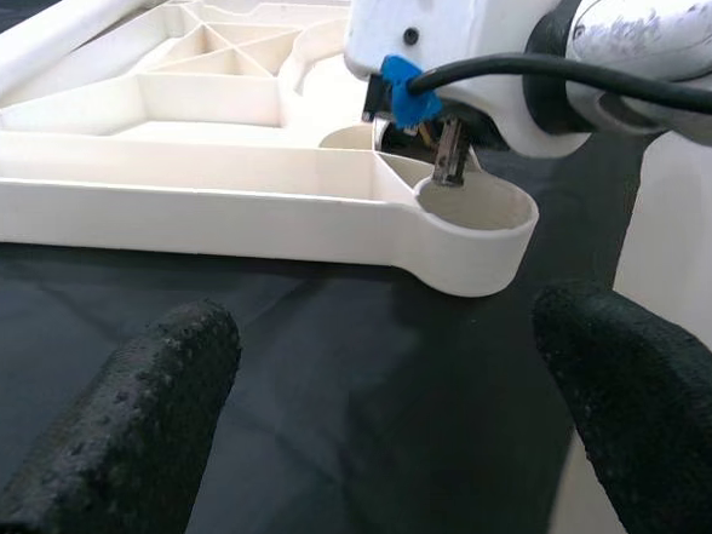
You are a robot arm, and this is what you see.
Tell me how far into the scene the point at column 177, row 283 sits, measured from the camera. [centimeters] 22.8 centimeters, roughly.
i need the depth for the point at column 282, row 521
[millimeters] About 153 millimeters.
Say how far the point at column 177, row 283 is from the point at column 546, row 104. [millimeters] That's roughly 174 millimeters.
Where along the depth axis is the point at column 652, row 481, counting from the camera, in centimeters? Roughly 6.8 centimeters.
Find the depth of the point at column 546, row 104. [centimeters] It's 18.0 centimeters away.
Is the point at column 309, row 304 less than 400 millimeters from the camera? Yes.
